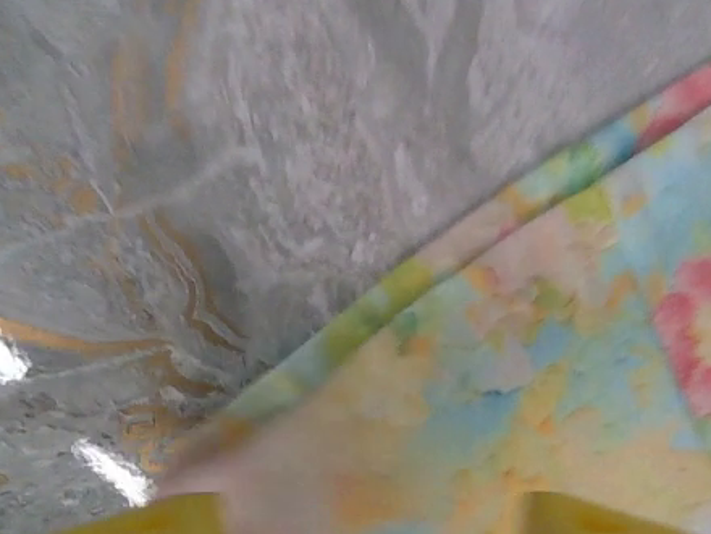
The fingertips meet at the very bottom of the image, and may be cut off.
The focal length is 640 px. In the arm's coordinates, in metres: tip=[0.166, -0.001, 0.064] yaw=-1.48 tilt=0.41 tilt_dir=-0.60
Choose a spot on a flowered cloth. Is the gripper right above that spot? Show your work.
Flowered cloth: at (652, 348)
Where the gripper would land: (308, 410)
Gap right in the image ≈ 0.092 m
Gap up in the image ≈ 0.009 m
Image right, in the arm's axes = (cos(yaw), sin(yaw)) = (cos(-1.48), sin(-1.48)) = (0.091, -0.996)
Image up, in the arm's axes = (-sin(yaw), cos(yaw)) = (0.996, 0.091)
Move = gap right × image right + gap up × image up = 0.092 × (0.091, -0.996) + 0.009 × (0.996, 0.091) = (0.017, -0.091) m
Goal = tip + move = (0.166, -0.001) + (0.017, -0.091) = (0.183, -0.092) m
Length of the move = √(0.017² + (-0.091)²) = 0.093 m
Lined up (within 0.02 m)? 0.093 ≥ 0.02, so no
